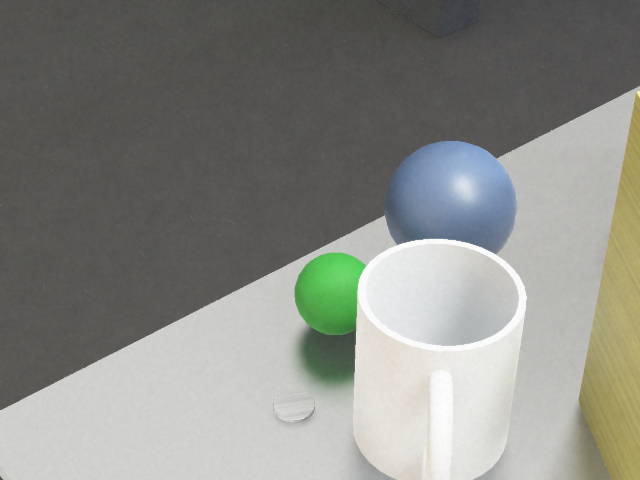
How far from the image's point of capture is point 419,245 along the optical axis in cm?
58.6

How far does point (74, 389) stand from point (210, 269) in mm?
1331

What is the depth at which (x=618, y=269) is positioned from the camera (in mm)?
558

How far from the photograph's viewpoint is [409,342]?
0.539 meters

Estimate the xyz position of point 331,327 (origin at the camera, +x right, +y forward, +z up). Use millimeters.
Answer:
(5, 641, -41)

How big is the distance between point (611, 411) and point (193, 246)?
1.452 meters

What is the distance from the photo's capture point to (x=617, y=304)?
1.847ft

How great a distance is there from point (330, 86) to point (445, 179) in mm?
1698

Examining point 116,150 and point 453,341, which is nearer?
point 453,341

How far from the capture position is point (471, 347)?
0.537 m

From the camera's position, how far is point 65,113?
7.429ft

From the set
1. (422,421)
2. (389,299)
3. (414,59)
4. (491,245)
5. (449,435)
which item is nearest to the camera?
(449,435)

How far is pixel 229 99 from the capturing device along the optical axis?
230.1cm

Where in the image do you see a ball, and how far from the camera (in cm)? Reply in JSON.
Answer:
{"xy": [329, 292], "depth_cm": 63.4}

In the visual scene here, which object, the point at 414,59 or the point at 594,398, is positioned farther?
the point at 414,59

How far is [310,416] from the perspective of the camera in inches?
24.33

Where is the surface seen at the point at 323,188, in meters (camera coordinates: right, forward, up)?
(0.005, 2.112, 0.080)

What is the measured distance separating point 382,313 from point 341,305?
39 millimetres
